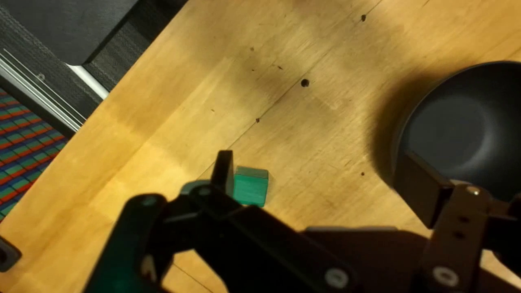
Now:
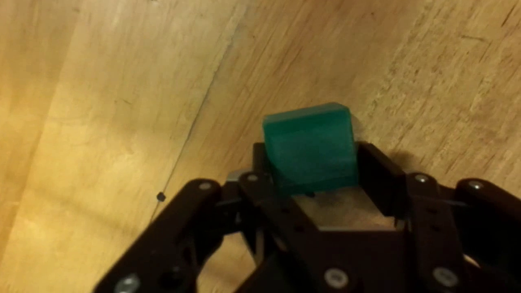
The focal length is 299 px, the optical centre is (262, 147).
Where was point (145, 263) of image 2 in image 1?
on the gripper
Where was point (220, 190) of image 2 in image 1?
on the gripper
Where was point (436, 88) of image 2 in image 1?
[314, 181]
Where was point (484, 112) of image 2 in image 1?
[330, 195]
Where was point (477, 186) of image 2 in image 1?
on the gripper
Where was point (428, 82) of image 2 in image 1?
[312, 177]
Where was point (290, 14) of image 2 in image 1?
[266, 133]
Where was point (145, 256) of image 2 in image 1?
on the gripper
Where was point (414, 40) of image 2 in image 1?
[311, 160]
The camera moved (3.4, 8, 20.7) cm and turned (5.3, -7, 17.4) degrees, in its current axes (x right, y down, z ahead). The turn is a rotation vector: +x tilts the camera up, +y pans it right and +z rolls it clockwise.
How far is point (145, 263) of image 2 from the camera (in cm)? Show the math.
In image 1: it moves with the camera, so can't triangulate
Depth ≈ 7.8 cm
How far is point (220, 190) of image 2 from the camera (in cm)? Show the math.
In image 1: it moves with the camera, so can't triangulate
Depth ≈ 11.6 cm
